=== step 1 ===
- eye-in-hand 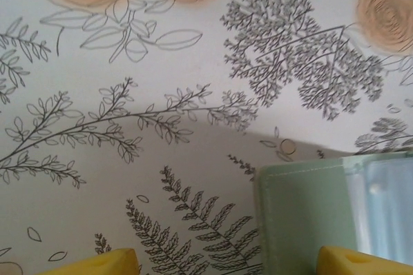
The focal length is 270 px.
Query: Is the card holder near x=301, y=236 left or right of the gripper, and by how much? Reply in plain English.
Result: Roughly 2.8 centimetres to the right for the card holder near x=301, y=236.
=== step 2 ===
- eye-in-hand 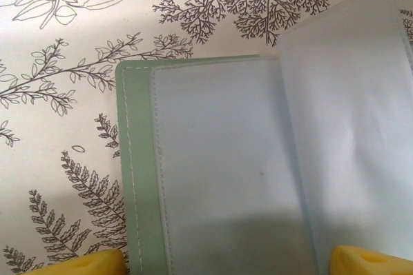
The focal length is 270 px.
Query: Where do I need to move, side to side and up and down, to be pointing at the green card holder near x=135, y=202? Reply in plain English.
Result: Jog 3.4 centimetres to the left and 1.6 centimetres up.
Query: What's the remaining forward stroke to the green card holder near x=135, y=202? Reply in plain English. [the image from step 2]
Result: 1.1 centimetres.
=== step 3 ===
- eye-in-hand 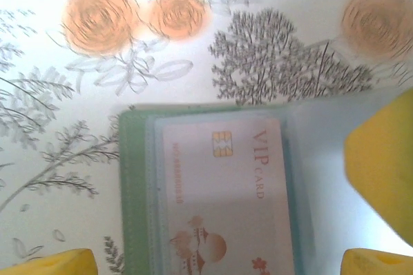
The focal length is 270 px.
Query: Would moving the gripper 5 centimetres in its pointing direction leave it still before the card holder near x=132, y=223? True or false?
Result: False.
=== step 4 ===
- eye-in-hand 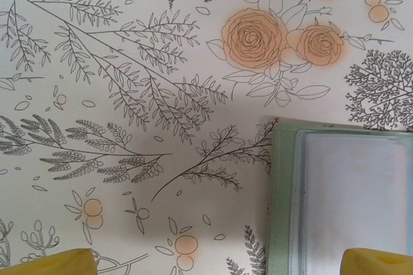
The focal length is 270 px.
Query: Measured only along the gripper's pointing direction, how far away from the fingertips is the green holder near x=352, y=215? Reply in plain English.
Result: Roughly 4.9 centimetres ahead of the tips.
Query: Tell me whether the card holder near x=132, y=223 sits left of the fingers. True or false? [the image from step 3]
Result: True.
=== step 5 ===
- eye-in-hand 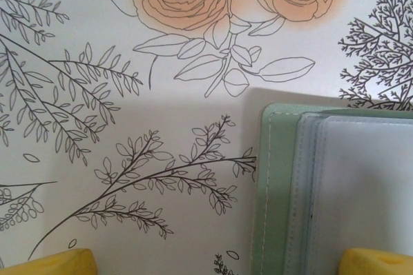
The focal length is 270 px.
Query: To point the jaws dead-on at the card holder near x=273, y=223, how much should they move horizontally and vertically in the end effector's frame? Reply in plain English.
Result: It needs 1.5 centimetres to the right and 1.3 centimetres up.
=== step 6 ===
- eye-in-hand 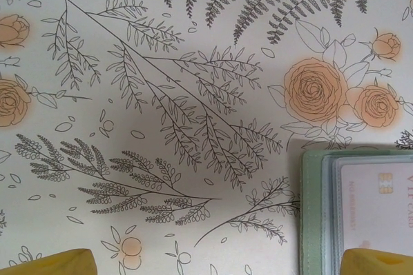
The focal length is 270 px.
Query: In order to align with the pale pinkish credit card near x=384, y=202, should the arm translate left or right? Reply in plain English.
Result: I'd say right.
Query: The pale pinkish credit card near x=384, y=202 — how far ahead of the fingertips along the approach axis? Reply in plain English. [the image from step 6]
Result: Around 5.5 centimetres forward.
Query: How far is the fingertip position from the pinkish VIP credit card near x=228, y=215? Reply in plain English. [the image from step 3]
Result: Close to 2.9 centimetres.
